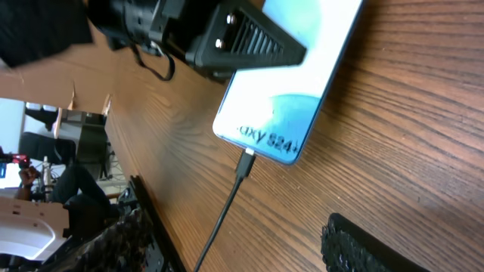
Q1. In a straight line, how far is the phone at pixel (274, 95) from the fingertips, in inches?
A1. Close to 4.9 inches.

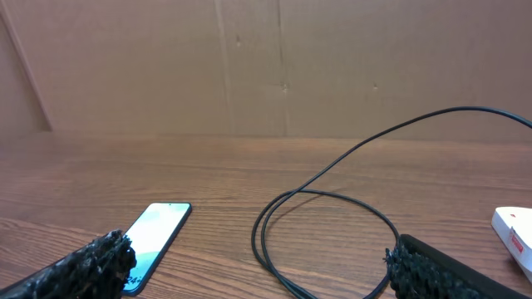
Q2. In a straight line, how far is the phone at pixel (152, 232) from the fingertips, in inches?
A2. Close to 13.1 inches.

